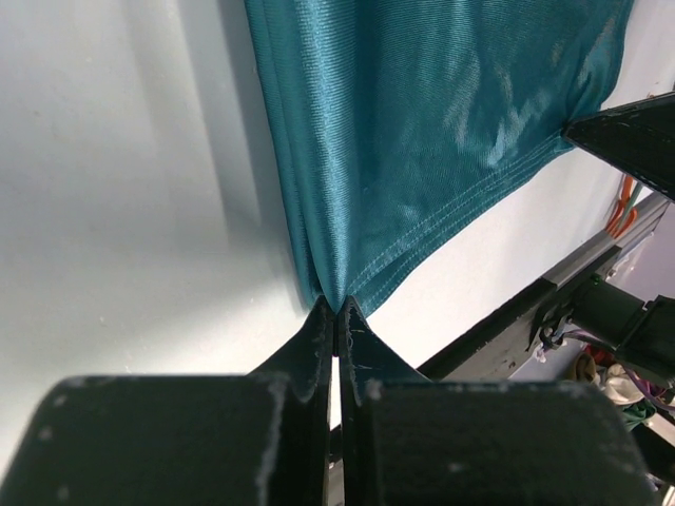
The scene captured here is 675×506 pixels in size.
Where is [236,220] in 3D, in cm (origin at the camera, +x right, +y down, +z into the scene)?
(-3.4, -1.2, 13.4)

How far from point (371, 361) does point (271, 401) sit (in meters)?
0.056

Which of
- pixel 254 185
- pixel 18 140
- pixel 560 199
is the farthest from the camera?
pixel 560 199

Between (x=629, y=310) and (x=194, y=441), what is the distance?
0.532m

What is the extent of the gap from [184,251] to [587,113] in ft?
0.821

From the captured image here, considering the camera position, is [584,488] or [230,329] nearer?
[584,488]

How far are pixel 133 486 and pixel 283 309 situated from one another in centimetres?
14.1

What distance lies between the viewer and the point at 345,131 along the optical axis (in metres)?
0.127

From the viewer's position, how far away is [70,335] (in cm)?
11.5

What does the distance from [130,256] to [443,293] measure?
0.197 metres

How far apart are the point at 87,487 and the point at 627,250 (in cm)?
71.6

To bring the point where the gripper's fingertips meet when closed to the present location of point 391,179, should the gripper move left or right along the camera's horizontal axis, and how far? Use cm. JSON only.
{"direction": "right", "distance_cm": 2.2}

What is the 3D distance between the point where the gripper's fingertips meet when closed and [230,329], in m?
0.042

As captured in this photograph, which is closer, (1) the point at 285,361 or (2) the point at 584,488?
(2) the point at 584,488

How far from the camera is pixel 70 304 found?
111mm

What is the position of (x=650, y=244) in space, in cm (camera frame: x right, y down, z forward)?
(52.6, -2.1, 69.4)

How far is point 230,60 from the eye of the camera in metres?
0.107

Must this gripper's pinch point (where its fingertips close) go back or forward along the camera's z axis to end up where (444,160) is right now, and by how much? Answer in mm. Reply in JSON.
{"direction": "forward", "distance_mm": 35}

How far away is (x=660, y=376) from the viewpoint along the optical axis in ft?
1.339

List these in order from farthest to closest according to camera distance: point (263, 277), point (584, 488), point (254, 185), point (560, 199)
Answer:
point (560, 199) → point (263, 277) → point (254, 185) → point (584, 488)

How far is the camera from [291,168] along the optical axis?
0.131 meters

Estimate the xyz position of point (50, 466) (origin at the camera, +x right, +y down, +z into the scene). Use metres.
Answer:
(-0.021, 0.015, 0.030)

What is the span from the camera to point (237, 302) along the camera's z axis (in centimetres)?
15.1

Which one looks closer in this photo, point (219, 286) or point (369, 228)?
point (219, 286)

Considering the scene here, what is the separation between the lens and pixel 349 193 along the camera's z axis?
0.141 meters

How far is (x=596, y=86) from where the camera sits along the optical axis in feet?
0.805

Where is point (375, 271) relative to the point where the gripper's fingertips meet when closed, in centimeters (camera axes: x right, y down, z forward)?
(1.7, -1.1, 3.6)
